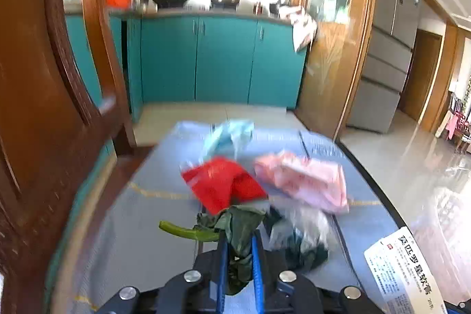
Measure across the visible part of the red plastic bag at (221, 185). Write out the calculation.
Actual span ≈ 6.7 cm
Endpoints: (196, 197), (249, 173)
Span in the image = √((249 - 196)² + (197 - 173)²) = 58 px
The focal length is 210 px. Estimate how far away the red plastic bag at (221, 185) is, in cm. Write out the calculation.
Distance from the camera = focal length × actual span / span in the image = 210 × 6.7 / 58 = 24.3 cm
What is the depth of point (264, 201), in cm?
26.1
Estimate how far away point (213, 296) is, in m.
0.070
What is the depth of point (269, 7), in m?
1.401
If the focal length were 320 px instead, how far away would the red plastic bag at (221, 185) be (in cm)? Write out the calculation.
Distance from the camera = focal length × actual span / span in the image = 320 × 6.7 / 58 = 37.0 cm
